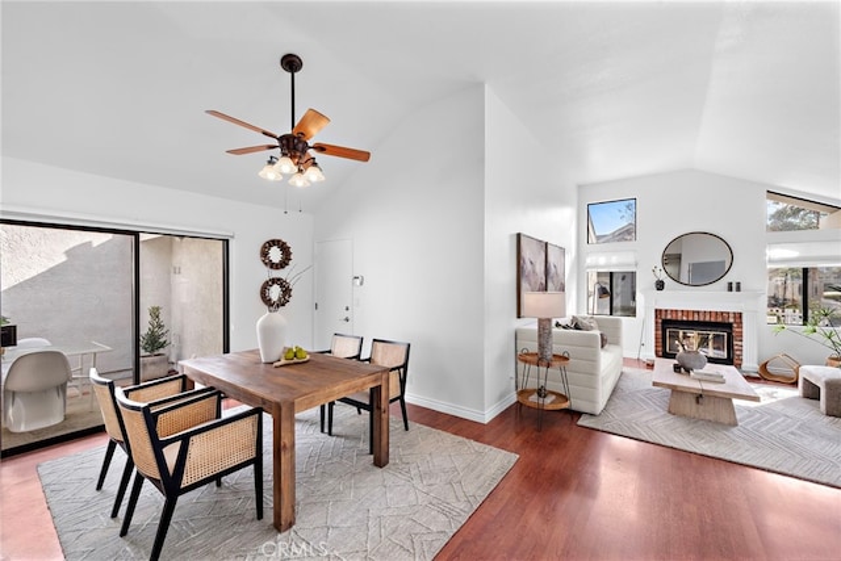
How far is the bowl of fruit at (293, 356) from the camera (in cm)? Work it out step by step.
Edges: (273, 362), (310, 357)
Real size ≈ 30.1 cm
Size in pixels = √((310 - 273)² + (362 - 357)²) = 37 px
Focal length ≈ 340 px
Distance = focal length · real size / size in pixels = 340 · 30.1 / 37 = 276.6 cm
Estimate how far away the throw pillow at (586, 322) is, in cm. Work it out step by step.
Edges: (572, 322), (597, 323)
Real size ≈ 33.1 cm
Size in pixels = √((597 - 572)² + (323 - 322)²) = 25 px
Distance = focal length · real size / size in pixels = 340 · 33.1 / 25 = 450.2 cm
